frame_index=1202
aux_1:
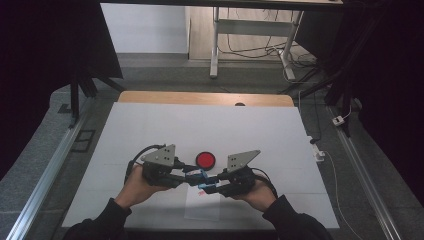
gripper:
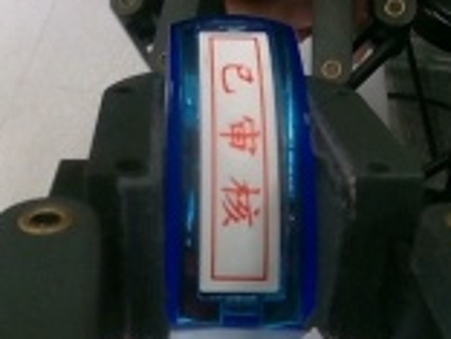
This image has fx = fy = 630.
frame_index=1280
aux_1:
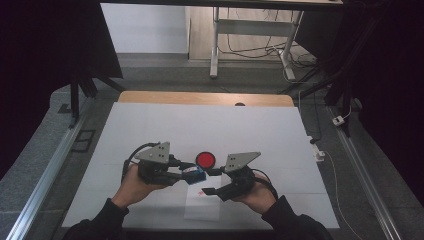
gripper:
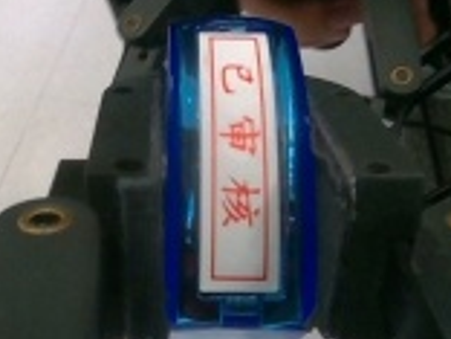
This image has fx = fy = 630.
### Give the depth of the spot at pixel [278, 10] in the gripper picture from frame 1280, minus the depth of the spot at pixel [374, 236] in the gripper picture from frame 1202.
13.6cm.

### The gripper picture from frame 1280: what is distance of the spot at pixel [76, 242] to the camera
7.4cm.

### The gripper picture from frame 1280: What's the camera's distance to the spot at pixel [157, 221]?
8.5cm.

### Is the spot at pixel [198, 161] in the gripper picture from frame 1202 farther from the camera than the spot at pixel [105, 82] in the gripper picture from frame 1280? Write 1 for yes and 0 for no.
0

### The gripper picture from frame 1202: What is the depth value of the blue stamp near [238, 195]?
9.3cm.

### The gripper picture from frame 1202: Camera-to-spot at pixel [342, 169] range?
8.8cm.

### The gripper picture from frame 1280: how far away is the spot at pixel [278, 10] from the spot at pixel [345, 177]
14.8cm.

